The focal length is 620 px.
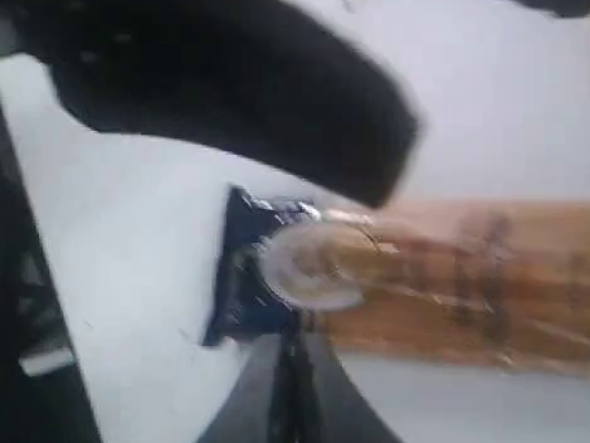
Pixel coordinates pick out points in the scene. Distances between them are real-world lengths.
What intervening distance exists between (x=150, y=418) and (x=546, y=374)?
221 millimetres

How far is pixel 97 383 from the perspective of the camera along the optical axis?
39.1 centimetres

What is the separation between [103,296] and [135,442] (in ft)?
0.316

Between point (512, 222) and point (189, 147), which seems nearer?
point (512, 222)

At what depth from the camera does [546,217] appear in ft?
1.038

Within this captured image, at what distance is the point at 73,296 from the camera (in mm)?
419

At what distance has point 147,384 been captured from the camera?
0.377m

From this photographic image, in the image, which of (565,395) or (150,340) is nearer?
(565,395)

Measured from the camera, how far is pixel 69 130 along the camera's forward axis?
18.82 inches

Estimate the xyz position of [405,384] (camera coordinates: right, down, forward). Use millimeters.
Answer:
(57, 84, 322)

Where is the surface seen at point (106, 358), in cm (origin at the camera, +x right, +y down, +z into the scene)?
(-12.0, 8.7, 39.4)

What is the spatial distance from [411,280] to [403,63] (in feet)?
0.464

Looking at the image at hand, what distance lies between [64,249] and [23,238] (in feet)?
0.193

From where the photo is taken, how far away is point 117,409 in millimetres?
380

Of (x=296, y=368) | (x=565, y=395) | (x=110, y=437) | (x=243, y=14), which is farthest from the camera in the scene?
(x=110, y=437)

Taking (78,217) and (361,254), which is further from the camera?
(78,217)

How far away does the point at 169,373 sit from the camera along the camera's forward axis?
14.70 inches

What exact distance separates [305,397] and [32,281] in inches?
16.35

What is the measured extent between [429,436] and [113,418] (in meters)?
0.190

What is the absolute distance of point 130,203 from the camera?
1.403 feet

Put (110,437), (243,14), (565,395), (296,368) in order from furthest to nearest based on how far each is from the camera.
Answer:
1. (110,437)
2. (565,395)
3. (243,14)
4. (296,368)

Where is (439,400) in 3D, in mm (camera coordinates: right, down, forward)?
(72, 89, 313)

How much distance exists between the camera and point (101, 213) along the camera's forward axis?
17.09 inches
